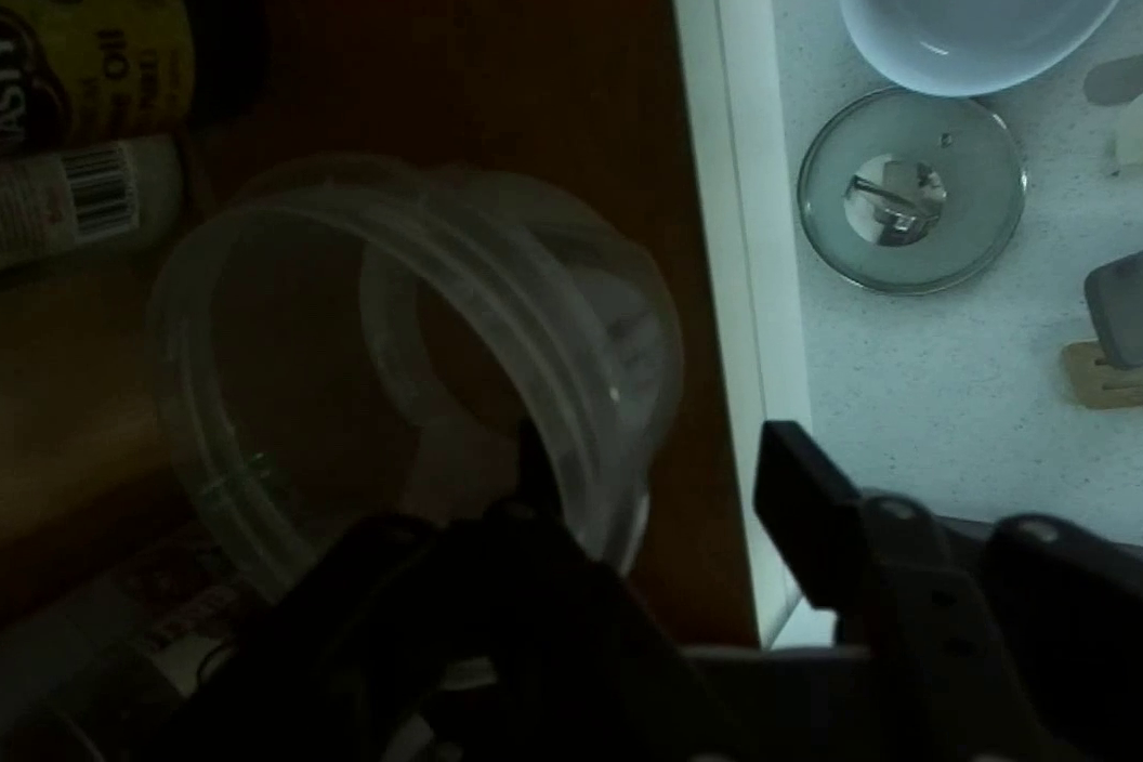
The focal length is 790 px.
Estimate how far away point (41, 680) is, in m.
0.247
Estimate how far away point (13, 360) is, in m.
0.322
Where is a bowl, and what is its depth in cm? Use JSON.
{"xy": [954, 38], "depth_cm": 57.3}
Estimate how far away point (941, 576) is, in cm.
9.8
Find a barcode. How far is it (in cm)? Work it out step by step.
Pixel: (96, 168)
Edge pixels: (71, 199), (133, 188)
Apparent size = √((133 − 71)² + (199 − 188)²) = 63 px
True size ≈ 2.0 cm
Depth = focal length × true size ÷ apparent size = 790 × 2.0 ÷ 63 = 25.1 cm
